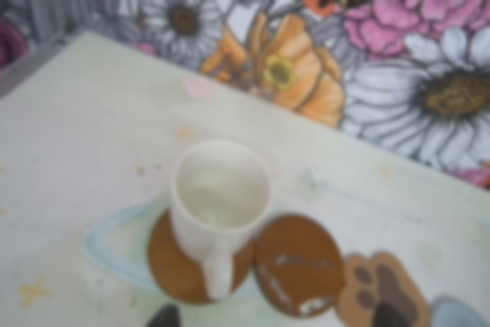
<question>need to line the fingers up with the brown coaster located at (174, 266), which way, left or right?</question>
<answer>left</answer>
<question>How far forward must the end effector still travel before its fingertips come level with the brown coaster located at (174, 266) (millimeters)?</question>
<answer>144 mm</answer>
